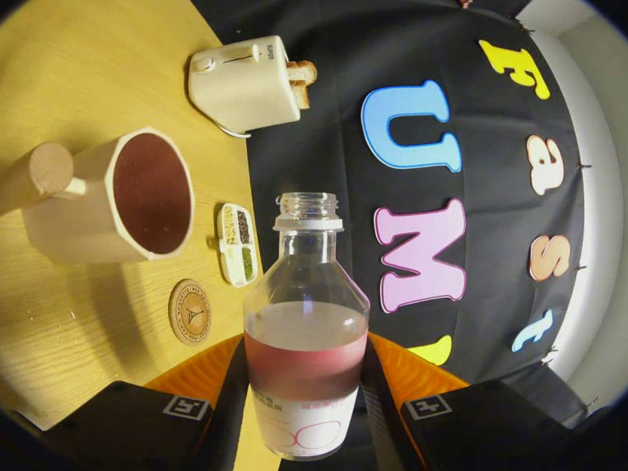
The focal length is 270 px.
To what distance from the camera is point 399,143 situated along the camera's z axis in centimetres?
71.8

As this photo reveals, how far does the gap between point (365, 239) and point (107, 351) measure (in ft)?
2.272

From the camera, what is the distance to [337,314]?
106mm

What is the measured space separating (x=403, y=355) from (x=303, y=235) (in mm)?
80

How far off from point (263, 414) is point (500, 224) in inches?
36.38

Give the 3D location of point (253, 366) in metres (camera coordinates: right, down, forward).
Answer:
(-0.028, 0.071, 0.110)

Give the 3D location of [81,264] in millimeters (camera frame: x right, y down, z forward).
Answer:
(-172, 28, 144)

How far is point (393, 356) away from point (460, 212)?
0.768 m

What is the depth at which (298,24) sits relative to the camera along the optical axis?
65.1cm

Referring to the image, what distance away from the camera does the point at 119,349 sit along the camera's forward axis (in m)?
0.153

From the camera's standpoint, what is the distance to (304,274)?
0.112m

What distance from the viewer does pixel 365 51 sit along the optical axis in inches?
26.34

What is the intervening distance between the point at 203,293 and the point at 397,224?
59.5cm

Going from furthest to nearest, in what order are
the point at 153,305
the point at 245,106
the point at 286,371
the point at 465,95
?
the point at 465,95 > the point at 245,106 > the point at 153,305 > the point at 286,371

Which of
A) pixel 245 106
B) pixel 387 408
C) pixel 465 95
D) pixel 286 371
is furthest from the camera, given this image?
pixel 465 95

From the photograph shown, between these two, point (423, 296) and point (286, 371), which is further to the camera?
point (423, 296)

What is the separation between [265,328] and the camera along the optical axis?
0.105 m

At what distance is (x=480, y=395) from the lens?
0.063 meters

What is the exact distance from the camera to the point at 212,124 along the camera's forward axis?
1.440 feet

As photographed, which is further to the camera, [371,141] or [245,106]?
[371,141]

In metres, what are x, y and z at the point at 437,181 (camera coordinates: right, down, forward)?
(0.368, -0.181, 0.731)

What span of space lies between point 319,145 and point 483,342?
1030mm

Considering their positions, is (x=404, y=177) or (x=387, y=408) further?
(x=404, y=177)
